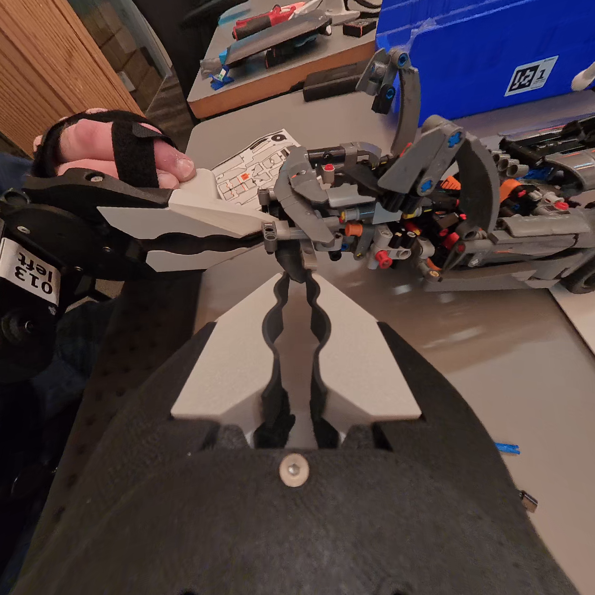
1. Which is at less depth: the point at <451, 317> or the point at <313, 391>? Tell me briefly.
the point at <313, 391>
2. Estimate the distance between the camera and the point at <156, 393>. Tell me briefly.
It's roughly 2.7 inches from the lens.
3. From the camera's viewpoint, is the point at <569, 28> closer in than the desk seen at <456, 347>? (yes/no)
no
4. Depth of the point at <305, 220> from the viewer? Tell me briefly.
Around 5.3 inches.
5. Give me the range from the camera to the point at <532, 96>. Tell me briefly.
It's about 12.3 inches away.
